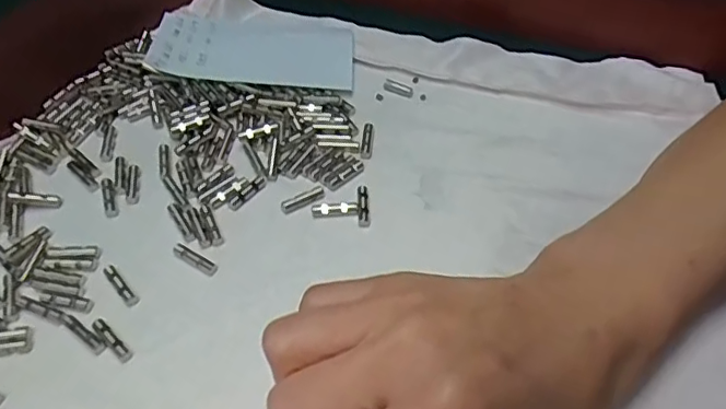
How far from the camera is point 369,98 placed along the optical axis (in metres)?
0.32

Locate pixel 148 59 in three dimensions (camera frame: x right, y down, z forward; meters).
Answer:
(-0.109, -0.073, 0.309)

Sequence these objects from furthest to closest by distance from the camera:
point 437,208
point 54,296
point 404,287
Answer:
point 437,208 → point 54,296 → point 404,287

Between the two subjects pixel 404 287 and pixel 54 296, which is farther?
pixel 54 296

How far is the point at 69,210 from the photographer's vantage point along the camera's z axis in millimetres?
267

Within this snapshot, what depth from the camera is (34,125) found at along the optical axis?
290 millimetres

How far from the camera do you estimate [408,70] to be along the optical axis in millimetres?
329

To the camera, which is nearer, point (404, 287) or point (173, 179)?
point (404, 287)

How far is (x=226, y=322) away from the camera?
0.23 metres

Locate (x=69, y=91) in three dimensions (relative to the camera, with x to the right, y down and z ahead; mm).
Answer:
(-148, -57, 309)

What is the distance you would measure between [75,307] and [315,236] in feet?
0.32

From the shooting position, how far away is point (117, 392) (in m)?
0.22

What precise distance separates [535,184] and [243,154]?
5.36 inches

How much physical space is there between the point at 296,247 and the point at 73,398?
9.9 centimetres

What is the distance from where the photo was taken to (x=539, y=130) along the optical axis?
11.82 inches

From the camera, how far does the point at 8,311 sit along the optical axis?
0.23 metres

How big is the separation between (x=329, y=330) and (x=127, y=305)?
0.325 ft

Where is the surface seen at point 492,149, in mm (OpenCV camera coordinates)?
(62, -27, 294)

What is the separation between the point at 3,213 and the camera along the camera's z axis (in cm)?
26.2

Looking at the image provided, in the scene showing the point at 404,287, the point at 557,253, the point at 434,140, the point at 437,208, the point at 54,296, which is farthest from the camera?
the point at 434,140

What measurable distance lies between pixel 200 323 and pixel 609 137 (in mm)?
208

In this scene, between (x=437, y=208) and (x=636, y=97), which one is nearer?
(x=437, y=208)

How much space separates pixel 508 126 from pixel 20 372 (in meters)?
0.23
